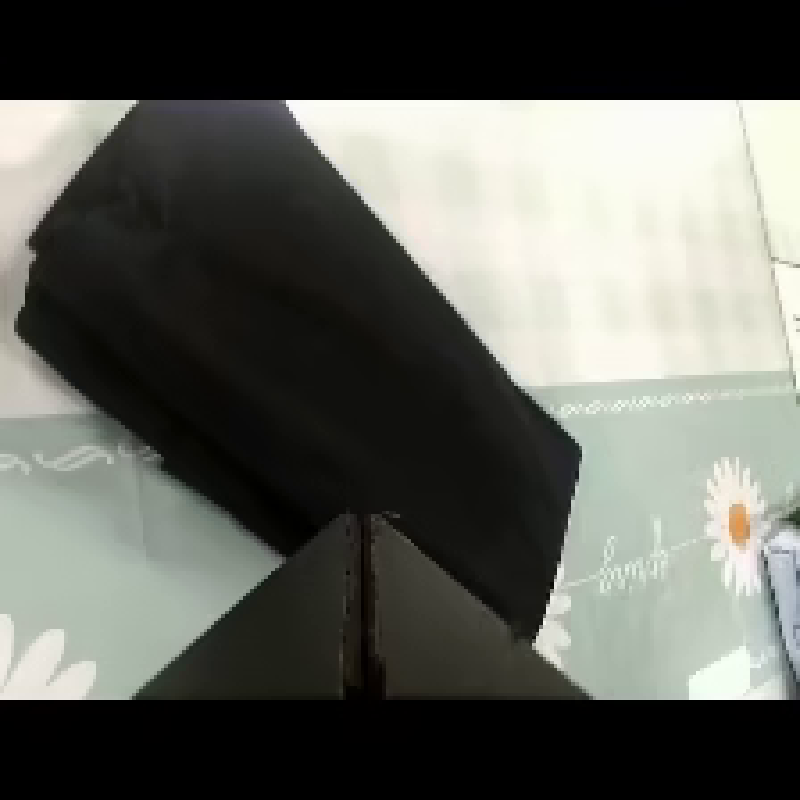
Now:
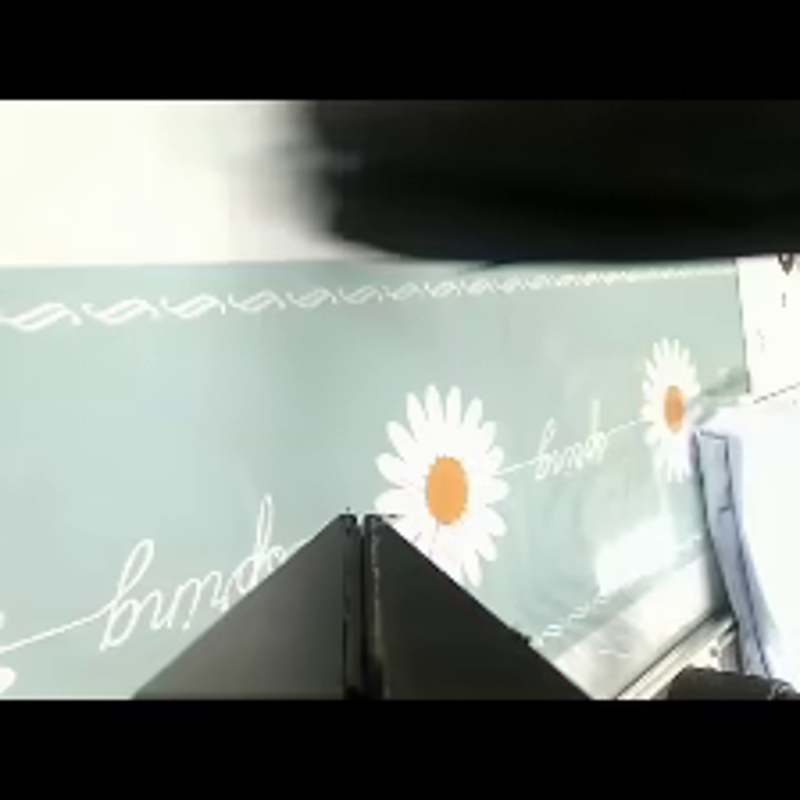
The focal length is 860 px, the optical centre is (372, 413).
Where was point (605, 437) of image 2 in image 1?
[668, 554]
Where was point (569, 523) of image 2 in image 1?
[636, 636]
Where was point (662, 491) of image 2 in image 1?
[732, 606]
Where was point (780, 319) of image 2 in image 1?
out of view
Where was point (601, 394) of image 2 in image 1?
[663, 512]
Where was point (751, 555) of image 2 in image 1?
out of view
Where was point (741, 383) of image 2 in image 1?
out of view
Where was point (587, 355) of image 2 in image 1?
[646, 475]
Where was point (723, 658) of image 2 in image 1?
out of view
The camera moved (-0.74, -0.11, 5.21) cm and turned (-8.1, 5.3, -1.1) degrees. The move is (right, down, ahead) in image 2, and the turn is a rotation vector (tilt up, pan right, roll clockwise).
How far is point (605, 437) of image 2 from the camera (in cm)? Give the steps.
Same point in image 1: (668, 554)
Lens distortion: small
Corrected for the turn = (668, 554) rotated by (8.1, -5.3, 1.1) degrees = (577, 434)
Shift in x = 577 - 605 = -28 px
Pixels from centre = 577 - 372 = 205 px
Depth = (focal length × move right - pixels from centre × move ahead) / shift = (860 × (-0.74) - 205 × 5.21) / (-28) = (-636.4 - 1068.05) / (-28) = -1704.45 / (-28) = 60.9 cm
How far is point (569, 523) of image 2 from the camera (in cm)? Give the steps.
Same point in image 1: (636, 636)
Lens distortion: small
Corrected for the turn = (636, 636) rotated by (8.1, -5.3, 1.1) degrees = (542, 510)
Shift in x = 542 - 569 = -27 px
Pixels from centre = 542 - 372 = 170 px
Depth = (focal length × move right - pixels from centre × move ahead) / shift = (860 × (-0.74) - 170 × 5.21) / (-27) = (-636.4 - 885.7) / (-27) = -1522.1 / (-27) = 56.4 cm
